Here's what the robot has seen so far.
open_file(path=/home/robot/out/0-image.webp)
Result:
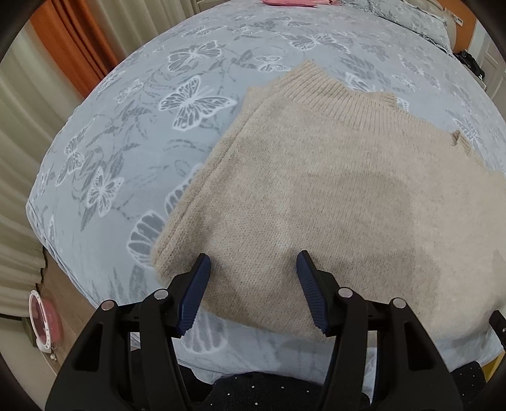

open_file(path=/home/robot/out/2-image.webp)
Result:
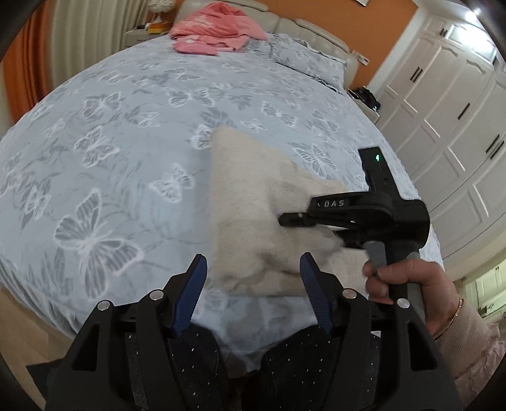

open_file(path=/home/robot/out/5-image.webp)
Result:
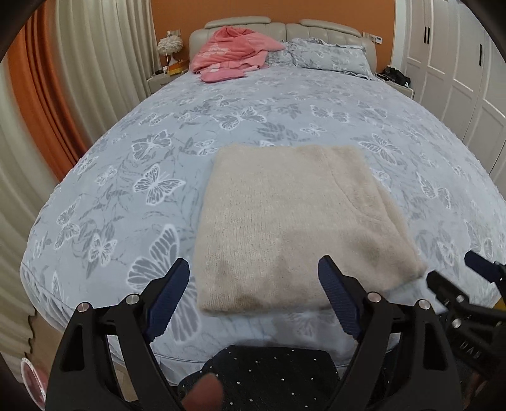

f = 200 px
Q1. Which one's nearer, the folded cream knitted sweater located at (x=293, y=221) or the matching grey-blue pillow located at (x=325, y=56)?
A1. The folded cream knitted sweater.

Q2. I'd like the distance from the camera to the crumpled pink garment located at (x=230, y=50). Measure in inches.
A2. 41.9 inches.

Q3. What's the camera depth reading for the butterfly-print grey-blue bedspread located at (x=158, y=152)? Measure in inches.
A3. 16.3 inches.

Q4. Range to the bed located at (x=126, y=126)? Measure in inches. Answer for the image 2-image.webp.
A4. 12.9 inches.

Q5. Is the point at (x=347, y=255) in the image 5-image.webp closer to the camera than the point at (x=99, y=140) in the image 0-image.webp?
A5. Yes.

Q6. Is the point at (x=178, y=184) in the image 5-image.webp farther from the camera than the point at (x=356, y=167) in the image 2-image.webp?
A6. No.

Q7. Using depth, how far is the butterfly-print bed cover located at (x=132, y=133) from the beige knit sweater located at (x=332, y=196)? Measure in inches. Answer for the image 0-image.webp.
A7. 9.8 inches.

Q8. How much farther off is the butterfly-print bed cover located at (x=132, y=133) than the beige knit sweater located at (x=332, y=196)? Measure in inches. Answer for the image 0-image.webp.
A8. 3.4 inches.

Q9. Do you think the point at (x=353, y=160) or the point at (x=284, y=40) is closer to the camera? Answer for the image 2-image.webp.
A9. The point at (x=353, y=160).

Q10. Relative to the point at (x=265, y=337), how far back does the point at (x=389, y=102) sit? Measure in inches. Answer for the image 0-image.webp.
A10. 2.2 inches.

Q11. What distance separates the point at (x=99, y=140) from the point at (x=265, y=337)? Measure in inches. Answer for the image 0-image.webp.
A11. 13.2 inches.

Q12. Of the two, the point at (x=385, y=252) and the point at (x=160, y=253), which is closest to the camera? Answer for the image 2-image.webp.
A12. The point at (x=385, y=252).

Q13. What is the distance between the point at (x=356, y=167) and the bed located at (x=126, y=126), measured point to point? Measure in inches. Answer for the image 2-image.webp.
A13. 25.7 inches.

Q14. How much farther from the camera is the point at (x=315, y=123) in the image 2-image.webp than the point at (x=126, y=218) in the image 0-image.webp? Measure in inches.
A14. 18.6 inches.

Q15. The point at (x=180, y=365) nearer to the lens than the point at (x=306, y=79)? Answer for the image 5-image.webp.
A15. Yes.

